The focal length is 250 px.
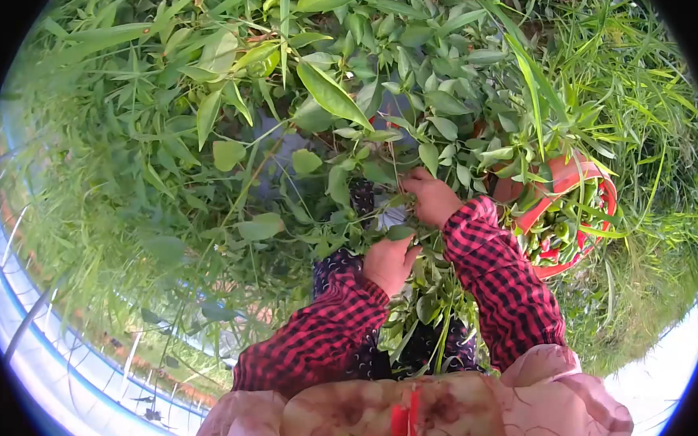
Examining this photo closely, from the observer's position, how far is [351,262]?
44.3 centimetres

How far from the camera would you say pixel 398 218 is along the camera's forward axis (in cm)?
80.6

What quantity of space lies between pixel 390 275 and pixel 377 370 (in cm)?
17.8

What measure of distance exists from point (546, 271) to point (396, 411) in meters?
0.590

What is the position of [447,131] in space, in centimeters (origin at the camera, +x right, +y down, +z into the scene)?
(13.4, -11.8, 30.2)

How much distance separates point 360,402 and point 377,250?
0.210 metres

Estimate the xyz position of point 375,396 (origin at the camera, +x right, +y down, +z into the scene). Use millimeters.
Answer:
(26, 170, 187)

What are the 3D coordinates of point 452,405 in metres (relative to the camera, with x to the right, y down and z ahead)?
(0.092, 0.167, 0.156)

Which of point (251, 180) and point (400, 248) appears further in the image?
point (251, 180)

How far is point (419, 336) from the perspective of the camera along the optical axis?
1.524 ft

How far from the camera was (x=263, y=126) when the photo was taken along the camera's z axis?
0.497 metres

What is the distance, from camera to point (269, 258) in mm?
731

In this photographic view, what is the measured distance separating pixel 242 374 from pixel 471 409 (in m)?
0.247

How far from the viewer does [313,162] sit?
42.0cm

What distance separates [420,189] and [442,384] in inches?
10.89

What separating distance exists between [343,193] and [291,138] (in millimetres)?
313

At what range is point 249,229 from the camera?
329 mm

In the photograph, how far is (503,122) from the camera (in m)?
0.313

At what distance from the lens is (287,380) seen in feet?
0.752
